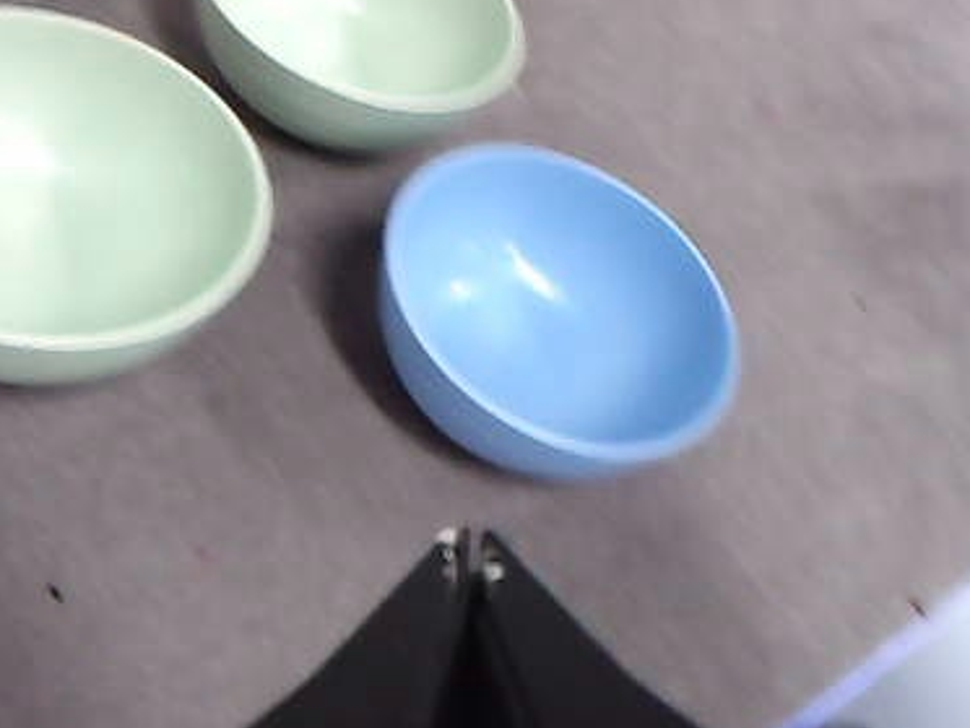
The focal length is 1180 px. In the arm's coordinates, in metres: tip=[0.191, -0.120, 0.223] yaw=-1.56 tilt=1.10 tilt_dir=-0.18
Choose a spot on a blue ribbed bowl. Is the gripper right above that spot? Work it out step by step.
Blue ribbed bowl: at (560, 308)
Going straight down, the gripper lands: below the picture
Offset right in the picture ≈ 0.120 m
Offset up in the picture ≈ 0.256 m
Picture right, in the arm's axes = (cos(yaw), sin(yaw)) = (cos(-1.56), sin(-1.56)) = (0.011, -1.000)
Picture up, in the arm's axes = (-sin(yaw), cos(yaw)) = (1.000, 0.011)
Move = offset right × picture right + offset up × picture up = 0.120 × (0.011, -1.000) + 0.256 × (1.000, 0.011) = (0.257, -0.117) m
Goal = tip + move = (0.191, -0.120) + (0.257, -0.117) = (0.448, -0.237) m
Length of the move = √(0.257² + (-0.117)²) = 0.282 m
Lined up (within 0.02 m)? 0.282 ≥ 0.02, so no
